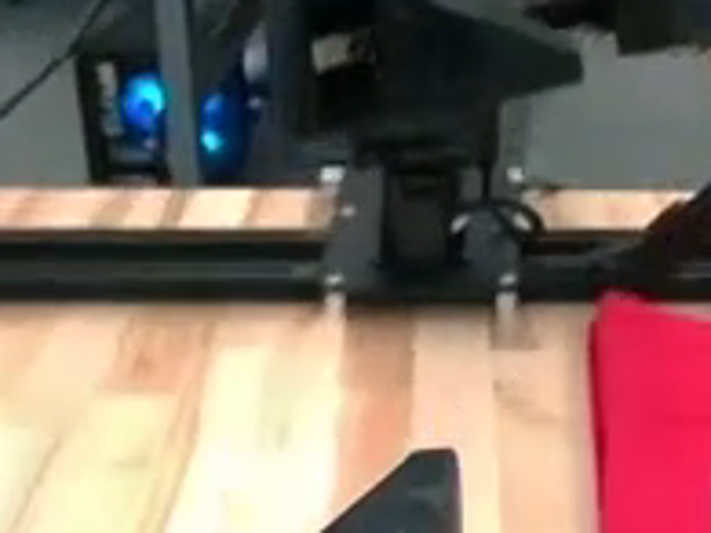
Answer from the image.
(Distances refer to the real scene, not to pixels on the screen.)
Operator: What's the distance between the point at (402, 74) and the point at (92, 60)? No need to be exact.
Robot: about 2440 millimetres
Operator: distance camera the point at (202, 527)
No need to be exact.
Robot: about 564 millimetres
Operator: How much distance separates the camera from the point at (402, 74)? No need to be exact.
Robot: about 420 millimetres
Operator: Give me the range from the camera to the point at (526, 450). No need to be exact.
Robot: about 610 millimetres
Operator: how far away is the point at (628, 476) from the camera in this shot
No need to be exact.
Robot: about 570 millimetres
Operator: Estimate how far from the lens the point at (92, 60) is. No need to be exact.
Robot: about 2751 millimetres
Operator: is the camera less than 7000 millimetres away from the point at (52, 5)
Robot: yes
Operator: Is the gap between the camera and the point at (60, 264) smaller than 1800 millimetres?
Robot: yes
